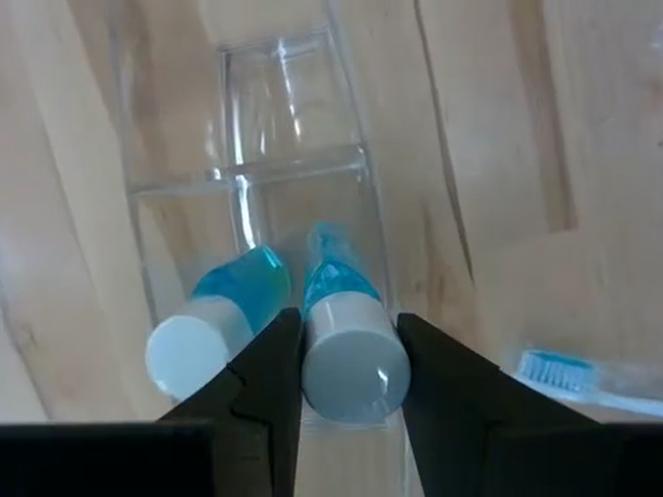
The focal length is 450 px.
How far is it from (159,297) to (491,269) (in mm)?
153

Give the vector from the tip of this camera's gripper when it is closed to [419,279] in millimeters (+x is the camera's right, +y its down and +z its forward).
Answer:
(34, -7, 88)

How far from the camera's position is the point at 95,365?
222 mm

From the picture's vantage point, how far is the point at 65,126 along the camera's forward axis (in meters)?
0.20

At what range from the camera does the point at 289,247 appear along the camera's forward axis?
0.20m

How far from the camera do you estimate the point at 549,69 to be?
17.8cm

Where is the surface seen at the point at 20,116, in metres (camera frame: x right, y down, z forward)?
(-0.149, -0.063, 0.205)

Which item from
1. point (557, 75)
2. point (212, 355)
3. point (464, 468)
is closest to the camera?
point (464, 468)

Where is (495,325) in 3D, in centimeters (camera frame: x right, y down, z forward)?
(7.0, 3.3, 19.6)

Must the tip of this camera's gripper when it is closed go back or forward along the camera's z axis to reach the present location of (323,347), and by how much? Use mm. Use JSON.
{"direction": "back", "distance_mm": 23}

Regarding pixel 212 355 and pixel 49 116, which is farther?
pixel 49 116

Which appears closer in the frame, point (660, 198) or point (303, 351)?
point (303, 351)

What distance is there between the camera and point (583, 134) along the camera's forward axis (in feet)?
0.59

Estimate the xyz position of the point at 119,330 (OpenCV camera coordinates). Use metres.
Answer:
(-0.106, 0.041, 0.217)

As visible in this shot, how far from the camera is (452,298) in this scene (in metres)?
0.20

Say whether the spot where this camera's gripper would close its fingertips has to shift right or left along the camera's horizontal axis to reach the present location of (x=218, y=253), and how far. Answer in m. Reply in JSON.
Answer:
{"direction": "left", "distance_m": 0.057}

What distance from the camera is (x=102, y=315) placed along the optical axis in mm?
217

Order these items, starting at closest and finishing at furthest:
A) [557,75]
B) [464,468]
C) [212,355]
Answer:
1. [464,468]
2. [212,355]
3. [557,75]

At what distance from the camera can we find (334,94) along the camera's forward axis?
0.619 ft

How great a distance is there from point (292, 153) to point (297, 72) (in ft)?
0.11

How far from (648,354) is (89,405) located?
0.865 feet

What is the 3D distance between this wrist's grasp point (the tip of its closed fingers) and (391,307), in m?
0.09

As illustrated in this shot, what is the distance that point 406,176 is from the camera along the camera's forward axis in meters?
0.19

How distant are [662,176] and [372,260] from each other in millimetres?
117

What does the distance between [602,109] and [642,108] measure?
14mm

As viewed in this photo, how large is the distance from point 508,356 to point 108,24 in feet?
0.75
